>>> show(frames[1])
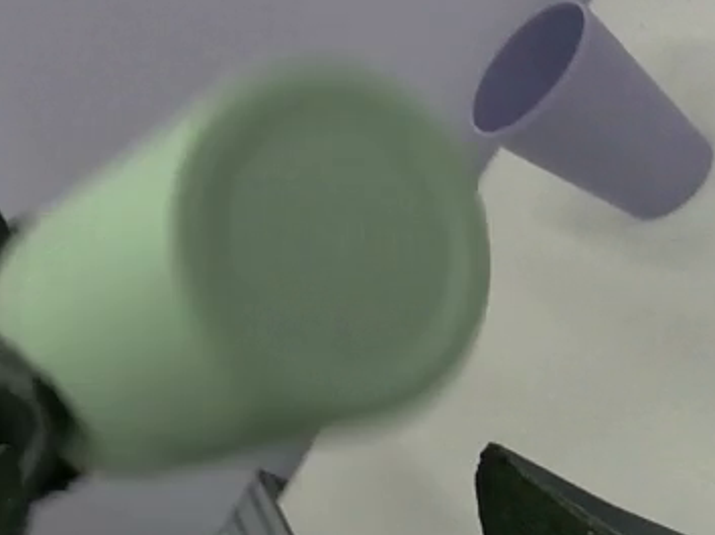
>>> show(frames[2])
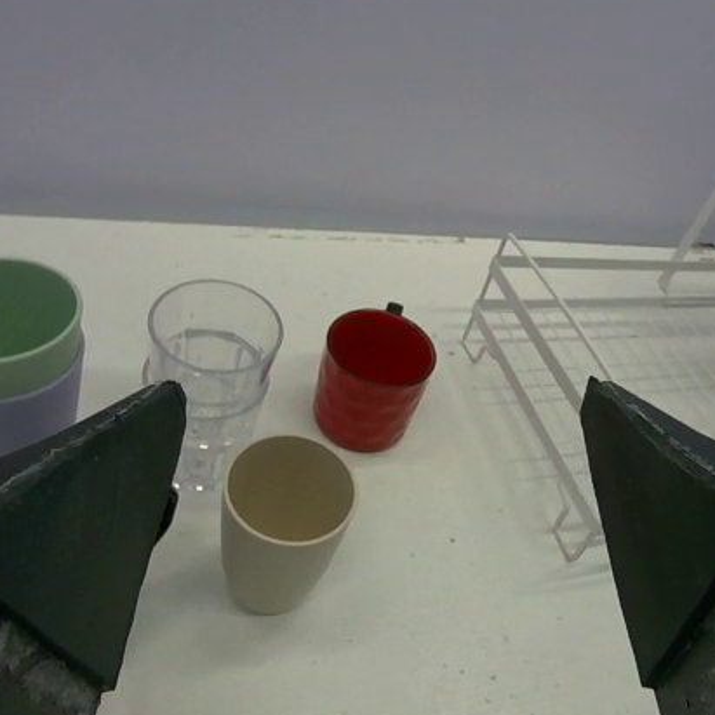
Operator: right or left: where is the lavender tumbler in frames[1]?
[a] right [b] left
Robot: a
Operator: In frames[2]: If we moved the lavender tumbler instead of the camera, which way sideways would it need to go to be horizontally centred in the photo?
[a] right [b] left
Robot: a
